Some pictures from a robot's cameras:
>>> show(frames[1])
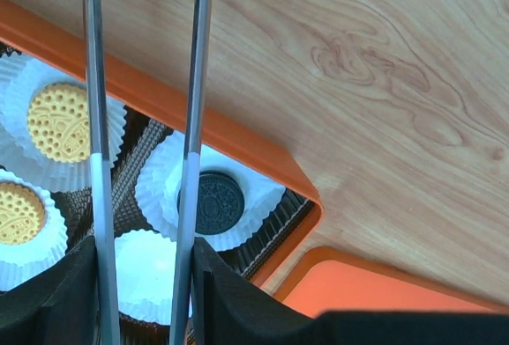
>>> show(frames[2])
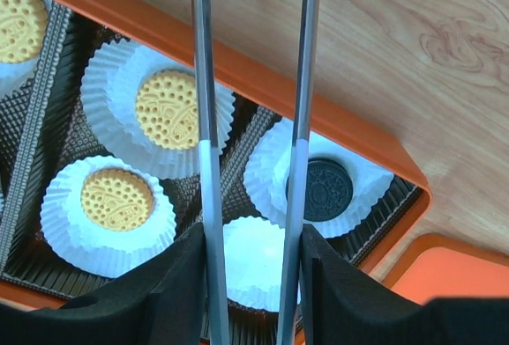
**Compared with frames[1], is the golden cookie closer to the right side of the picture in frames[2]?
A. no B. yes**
B

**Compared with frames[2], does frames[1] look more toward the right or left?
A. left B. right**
B

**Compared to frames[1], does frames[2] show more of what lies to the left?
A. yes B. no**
A

